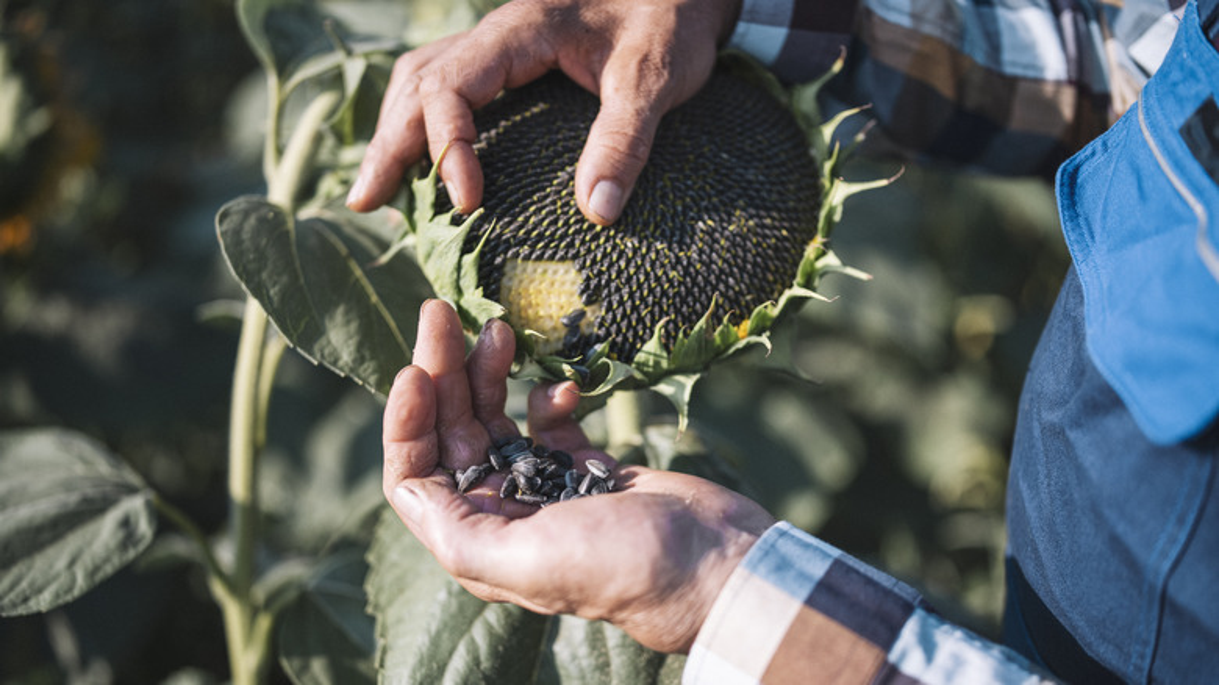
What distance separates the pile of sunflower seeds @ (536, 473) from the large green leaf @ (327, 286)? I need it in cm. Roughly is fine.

Approximately 12cm.

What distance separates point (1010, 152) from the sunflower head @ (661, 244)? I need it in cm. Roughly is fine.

Approximately 25cm.

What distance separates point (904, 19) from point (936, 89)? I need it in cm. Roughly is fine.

Approximately 4cm.

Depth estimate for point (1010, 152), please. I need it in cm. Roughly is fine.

Approximately 68cm.

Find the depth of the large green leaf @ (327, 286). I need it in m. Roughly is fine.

Approximately 0.56m.

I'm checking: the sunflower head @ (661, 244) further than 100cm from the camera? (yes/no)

No.

